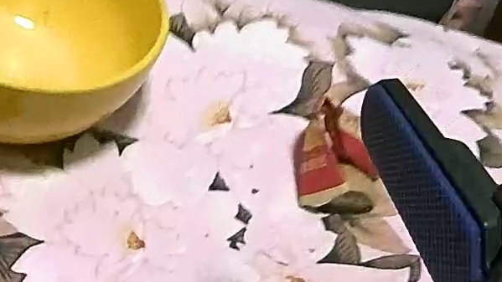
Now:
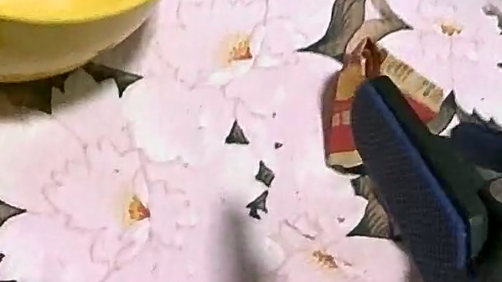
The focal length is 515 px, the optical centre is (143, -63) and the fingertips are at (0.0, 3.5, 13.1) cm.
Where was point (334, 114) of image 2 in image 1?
[303, 163]
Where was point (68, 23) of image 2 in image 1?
[75, 93]
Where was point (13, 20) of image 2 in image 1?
[31, 91]
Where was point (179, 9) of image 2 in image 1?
[169, 84]
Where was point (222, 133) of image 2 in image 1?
[206, 182]
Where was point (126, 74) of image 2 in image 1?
[124, 137]
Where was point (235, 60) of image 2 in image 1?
[217, 123]
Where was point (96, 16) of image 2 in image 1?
[98, 86]
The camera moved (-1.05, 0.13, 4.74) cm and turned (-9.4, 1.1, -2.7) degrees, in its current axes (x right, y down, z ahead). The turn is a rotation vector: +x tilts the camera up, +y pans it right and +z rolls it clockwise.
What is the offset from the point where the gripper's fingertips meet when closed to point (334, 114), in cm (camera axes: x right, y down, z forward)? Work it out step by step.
Same point in image 1: (303, 163)
Lens distortion: large, but it mostly cancels out here
Without the rotation = (303, 163) rotated by (9.4, -1.1, 2.7) degrees = (275, 74)
Parallax in x = 275 - 334 = -59 px
Pixels from centre = 275 - 143 = 132 px
Depth = (focal length · move right - pixels from centre · move ahead) / parallax = (515 · (-1.05) - 132 · 4.74) / (-59) = (-540.75 - 625.68) / (-59) = -1166.43 / (-59) = 19.8 cm
Right of the camera ≈ 8.1 cm
Down from the camera ≈ 7.5 cm
From the fingertips = (right, down, depth) - fingertips = (8.1, 7.5, 19.8) - (0.0, 3.5, 13.1) = (8.1, 4.0, 6.7) cm
Would the fingertips close on that exact spot? no
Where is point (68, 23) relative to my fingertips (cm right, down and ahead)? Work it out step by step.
Same point in image 1: (75, 93)
Lens distortion: too large to triangulate
Estimated depth ≈ 13.8 cm
Right of the camera = (x - centre x) · depth / focal length = (68 - 143) · 13.8 / 515 = -2.0 cm
Down from the camera = (y - centre y) · depth / focal length = (23 - (-63)) · 13.8 / 515 = 2.3 cm
From the fingertips = (right, down, depth) - fingertips = (-2.0, 2.3, 13.8) - (0.0, 3.5, 13.1) = (-2.0, -1.2, 0.7) cm
Would the fingertips close on that exact spot? maybe
